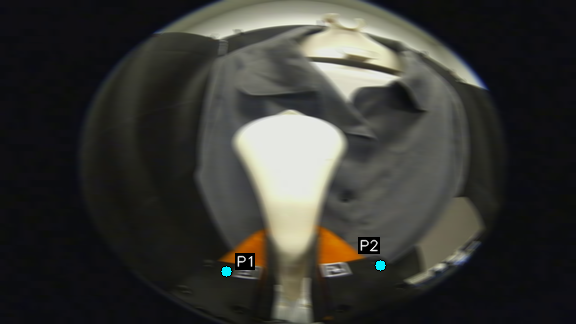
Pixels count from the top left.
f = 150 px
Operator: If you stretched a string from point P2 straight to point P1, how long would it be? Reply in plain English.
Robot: Measured in 3D, the distance from point P2 to point P1 is 8.8 cm.
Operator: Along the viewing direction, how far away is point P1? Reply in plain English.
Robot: In camera coordinates, point P1 has a depth of 5.6 cm.
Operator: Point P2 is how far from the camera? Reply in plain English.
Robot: From the viewpoint of this photo, point P2 is 5.4 cm away.
